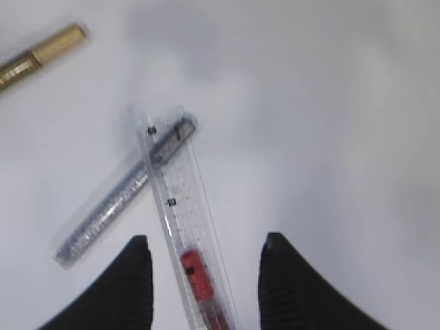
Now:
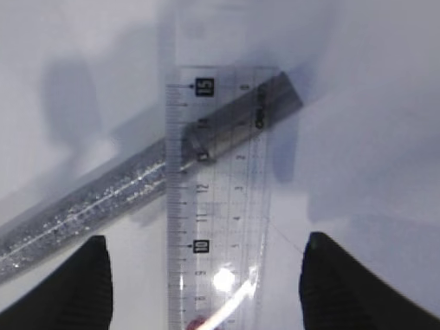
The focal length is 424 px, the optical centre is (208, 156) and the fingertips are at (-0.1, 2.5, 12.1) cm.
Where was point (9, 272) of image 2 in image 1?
[86, 243]
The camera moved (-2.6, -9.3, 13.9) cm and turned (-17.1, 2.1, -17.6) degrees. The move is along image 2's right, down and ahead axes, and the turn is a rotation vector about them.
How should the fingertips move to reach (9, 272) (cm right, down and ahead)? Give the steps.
In image 1: (86, 243)
Lens distortion: small
With the camera's turn undone = (86, 243) rotated by (17.1, -2.1, 17.6) degrees = (68, 74)
Shift in y = 74 - 272 = -198 px
Pixels from centre = 74 - 156 = -82 px
Depth = (focal length · move down - pixels from centre · move ahead) / shift = (424 · (-9.3) - (-82) · 13.9) / (-198) = (-3943.2 - (-1139.8)) / (-198) = -2803.4 / (-198) = 14.2 cm
Right of the camera = (x - centre x) · depth / focal length = (9 - 208) · 14.2 / 424 = -6.7 cm
Down from the camera = (y - centre y) · depth / focal length = (272 - 156) · 14.2 / 424 = 3.9 cm
Offset = (right, down, depth) - fingertips = (-6.7, 3.9, 14.2) - (-0.1, 2.5, 12.1) = (-6.6, 1.4, 2.1) cm
Would the fingertips close on that exact spot? no
